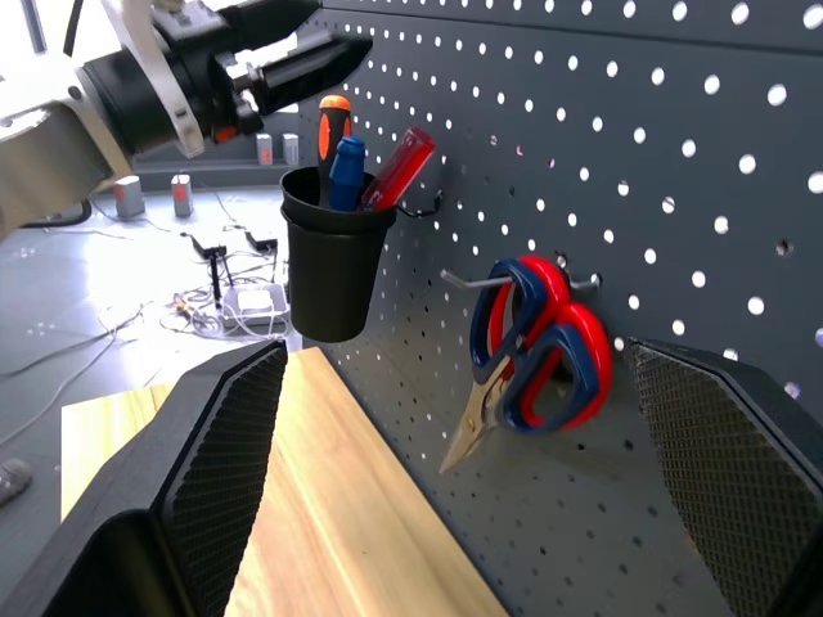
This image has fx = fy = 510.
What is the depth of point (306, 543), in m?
0.421
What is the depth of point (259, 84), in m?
0.273
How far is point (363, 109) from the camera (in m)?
0.429
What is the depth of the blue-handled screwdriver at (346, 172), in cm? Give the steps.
True span ≈ 2.1 cm
Endpoints: (331, 171), (363, 174)
Span in pixels = √((363 - 331)² + (174 - 171)²) = 32 px
Distance from the camera = focal length · true span / span in pixels = 510 · 2.1 / 32 = 33.5 cm
